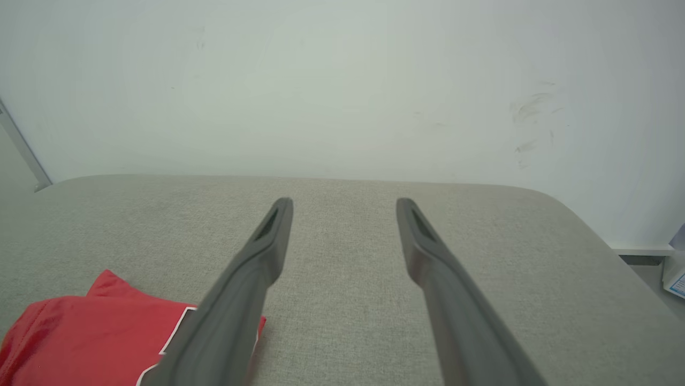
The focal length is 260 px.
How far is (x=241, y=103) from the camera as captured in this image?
2.093 feet

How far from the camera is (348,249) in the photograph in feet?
1.12

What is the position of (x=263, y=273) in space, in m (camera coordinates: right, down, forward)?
(-0.023, 0.025, 0.077)

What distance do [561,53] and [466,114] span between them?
0.21 m

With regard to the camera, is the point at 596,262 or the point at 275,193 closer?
the point at 596,262

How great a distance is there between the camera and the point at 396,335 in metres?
0.25

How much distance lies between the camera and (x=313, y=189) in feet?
1.61

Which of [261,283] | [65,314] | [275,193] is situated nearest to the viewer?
[261,283]

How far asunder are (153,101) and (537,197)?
0.90 m

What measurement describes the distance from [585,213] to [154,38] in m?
1.16

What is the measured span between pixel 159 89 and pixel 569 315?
882mm

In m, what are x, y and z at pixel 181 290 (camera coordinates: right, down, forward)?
(-0.182, 0.115, 0.293)

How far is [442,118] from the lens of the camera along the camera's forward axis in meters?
0.60

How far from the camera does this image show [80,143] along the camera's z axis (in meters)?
0.76

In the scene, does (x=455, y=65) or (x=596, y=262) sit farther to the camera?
(x=455, y=65)

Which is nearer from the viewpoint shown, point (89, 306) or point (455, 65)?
point (89, 306)

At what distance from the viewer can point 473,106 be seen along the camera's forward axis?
574 mm

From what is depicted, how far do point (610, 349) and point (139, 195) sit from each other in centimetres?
70.4

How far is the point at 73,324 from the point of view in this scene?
23.0 centimetres

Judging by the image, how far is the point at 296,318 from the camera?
0.860 ft

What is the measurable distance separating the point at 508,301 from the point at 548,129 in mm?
489

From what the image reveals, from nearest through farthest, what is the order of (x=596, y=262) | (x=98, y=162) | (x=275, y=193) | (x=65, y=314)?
(x=65, y=314), (x=596, y=262), (x=275, y=193), (x=98, y=162)

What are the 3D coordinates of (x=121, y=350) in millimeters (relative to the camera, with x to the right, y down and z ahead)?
(-195, 144, 222)
